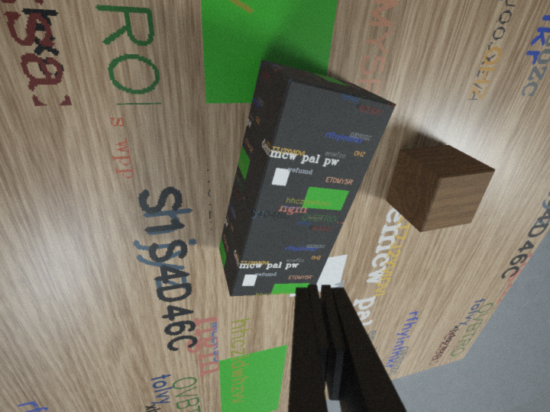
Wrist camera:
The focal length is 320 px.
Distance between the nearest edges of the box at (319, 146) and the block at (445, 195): 1.9 inches
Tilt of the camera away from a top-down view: 38°
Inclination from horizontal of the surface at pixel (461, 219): 0°
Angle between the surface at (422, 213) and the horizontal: 89°
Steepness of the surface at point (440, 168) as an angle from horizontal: 90°
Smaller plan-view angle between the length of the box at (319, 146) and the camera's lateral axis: 74°
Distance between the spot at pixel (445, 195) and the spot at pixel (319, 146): 3.4 inches
